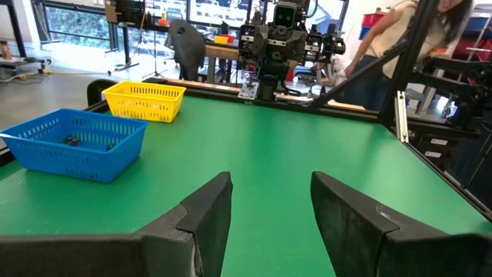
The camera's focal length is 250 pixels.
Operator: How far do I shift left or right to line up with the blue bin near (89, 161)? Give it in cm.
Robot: Roughly 22.1 cm to the left.
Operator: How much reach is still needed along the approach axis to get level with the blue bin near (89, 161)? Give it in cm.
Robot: 20.0 cm from the fingertips.
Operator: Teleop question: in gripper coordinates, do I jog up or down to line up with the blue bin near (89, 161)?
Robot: It's down.
